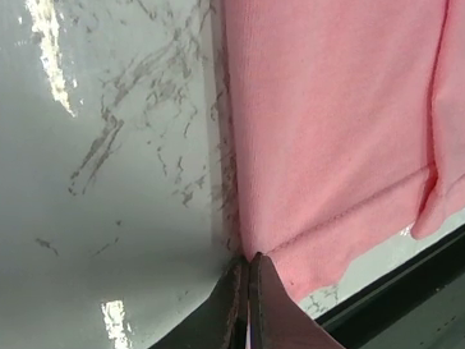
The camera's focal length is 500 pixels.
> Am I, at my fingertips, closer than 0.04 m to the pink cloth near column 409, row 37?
no
